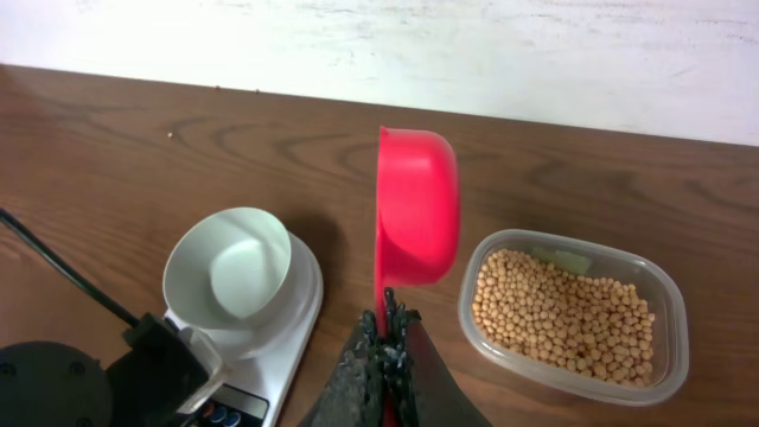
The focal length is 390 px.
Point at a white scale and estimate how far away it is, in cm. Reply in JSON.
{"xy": [252, 393], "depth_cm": 33.9}
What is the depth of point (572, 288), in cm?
33.6
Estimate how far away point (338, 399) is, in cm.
6.4
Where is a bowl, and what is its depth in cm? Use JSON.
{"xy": [591, 260], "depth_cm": 32.7}
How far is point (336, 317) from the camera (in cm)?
39.0
